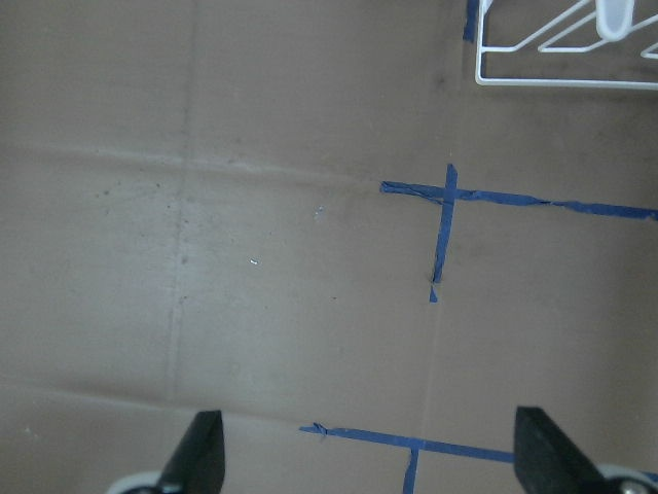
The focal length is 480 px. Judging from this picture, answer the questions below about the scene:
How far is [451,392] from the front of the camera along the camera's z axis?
45.6 centimetres

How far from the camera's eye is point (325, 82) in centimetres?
44.2

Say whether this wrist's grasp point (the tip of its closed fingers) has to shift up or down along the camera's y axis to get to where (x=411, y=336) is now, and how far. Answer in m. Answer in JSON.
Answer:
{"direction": "down", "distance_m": 0.027}

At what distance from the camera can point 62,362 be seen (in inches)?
19.36

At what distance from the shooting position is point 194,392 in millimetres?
481

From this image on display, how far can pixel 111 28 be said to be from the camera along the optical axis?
0.46m

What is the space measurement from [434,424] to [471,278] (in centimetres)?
14.6

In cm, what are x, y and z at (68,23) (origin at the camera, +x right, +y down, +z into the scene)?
(-25.4, -21.6, 46.0)

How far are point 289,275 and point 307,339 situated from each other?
0.213 feet

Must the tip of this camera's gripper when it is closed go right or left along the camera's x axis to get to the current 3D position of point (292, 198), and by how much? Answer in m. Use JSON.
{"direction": "left", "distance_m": 0.049}

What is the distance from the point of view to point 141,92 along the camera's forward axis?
0.46 meters

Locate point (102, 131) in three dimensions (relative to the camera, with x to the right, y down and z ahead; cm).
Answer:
(-22.3, -11.3, 46.6)

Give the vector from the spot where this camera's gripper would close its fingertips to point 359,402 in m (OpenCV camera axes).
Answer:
(0.016, 0.094, 0.305)

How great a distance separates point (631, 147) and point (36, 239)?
573 mm

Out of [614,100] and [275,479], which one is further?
[275,479]

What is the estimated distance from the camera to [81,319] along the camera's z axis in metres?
0.49

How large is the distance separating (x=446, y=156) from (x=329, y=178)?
10.9 cm

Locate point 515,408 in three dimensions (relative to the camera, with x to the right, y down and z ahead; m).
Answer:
(0.174, 0.152, 0.451)

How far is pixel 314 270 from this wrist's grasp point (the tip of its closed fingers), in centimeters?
30.2

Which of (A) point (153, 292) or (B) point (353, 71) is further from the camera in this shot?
(A) point (153, 292)

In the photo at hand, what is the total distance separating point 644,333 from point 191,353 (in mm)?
428

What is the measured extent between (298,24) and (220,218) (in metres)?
0.20

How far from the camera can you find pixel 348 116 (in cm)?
44.3

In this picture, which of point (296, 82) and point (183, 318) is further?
point (183, 318)

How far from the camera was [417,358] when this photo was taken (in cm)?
45.6
